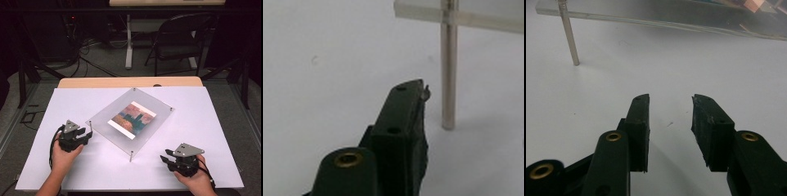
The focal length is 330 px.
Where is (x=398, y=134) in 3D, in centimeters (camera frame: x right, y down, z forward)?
(0.1, 0.8, 7.7)

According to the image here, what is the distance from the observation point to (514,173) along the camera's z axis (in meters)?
0.13

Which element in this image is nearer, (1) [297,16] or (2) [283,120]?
(2) [283,120]

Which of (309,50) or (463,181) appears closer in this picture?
(463,181)

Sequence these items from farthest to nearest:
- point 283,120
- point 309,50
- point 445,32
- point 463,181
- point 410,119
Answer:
1. point 309,50
2. point 283,120
3. point 463,181
4. point 445,32
5. point 410,119

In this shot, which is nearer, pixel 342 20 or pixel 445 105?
pixel 445 105

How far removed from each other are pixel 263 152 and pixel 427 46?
0.310 ft

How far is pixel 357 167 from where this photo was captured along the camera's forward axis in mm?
72

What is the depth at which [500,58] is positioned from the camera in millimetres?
170

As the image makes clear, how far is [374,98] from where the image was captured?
0.17 meters

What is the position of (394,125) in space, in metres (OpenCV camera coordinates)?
(0.000, 0.007, 0.081)

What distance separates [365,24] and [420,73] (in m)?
0.05

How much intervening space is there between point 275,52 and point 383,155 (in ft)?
0.43

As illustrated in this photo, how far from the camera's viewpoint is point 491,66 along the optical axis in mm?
168

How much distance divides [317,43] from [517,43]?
0.11 metres

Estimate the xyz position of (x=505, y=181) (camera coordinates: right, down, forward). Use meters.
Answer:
(0.047, 0.035, 0.133)

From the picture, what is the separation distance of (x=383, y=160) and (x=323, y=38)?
0.13 m

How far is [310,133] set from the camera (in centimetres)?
15.8

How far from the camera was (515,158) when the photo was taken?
0.14 meters

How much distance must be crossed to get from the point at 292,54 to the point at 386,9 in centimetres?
5.8

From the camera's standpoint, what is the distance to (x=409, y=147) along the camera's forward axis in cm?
7.8

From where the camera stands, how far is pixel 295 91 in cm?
17.3

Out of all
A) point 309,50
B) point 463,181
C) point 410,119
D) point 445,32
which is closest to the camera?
point 410,119
